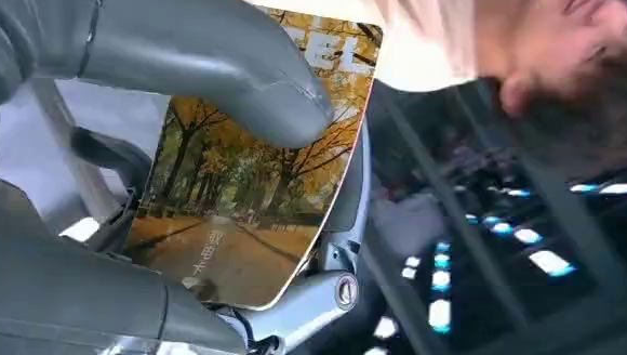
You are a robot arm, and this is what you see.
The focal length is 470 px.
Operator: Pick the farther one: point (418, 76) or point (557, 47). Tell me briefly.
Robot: In this photo, of point (418, 76) and point (557, 47), the more distant one is point (418, 76).
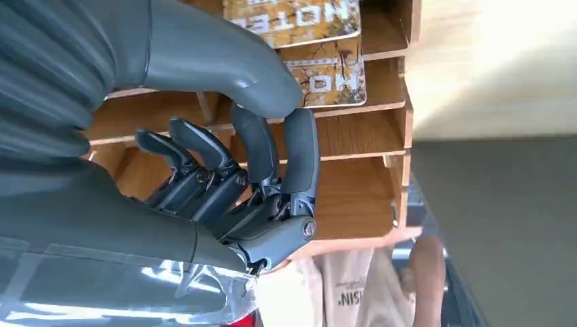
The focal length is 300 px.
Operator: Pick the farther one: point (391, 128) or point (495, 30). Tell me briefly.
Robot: In this photo, of point (391, 128) and point (495, 30), the more distant one is point (495, 30).
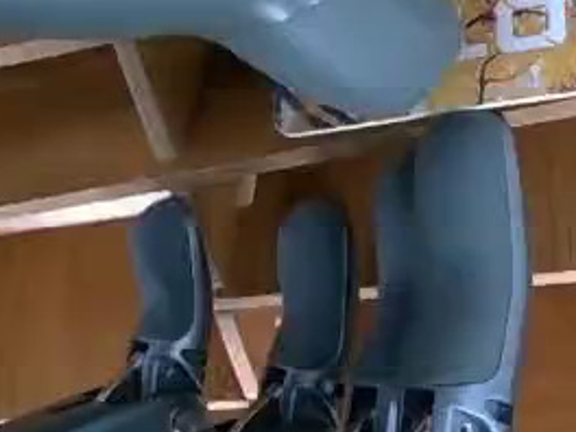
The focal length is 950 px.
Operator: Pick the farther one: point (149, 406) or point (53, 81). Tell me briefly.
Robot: In this photo, of point (149, 406) and point (53, 81), the more distant one is point (53, 81).
